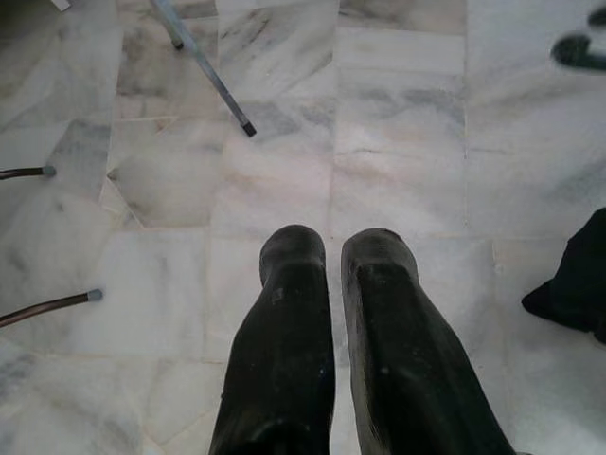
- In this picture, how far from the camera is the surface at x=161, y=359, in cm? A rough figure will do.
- 80 centimeters
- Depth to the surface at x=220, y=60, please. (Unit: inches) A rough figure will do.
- 38 inches
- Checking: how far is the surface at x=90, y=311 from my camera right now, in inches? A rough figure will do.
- 34 inches
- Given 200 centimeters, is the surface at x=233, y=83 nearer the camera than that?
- yes
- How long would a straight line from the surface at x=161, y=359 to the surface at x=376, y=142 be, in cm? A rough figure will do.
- 64 centimeters
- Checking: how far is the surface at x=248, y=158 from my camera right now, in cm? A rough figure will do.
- 88 centimeters
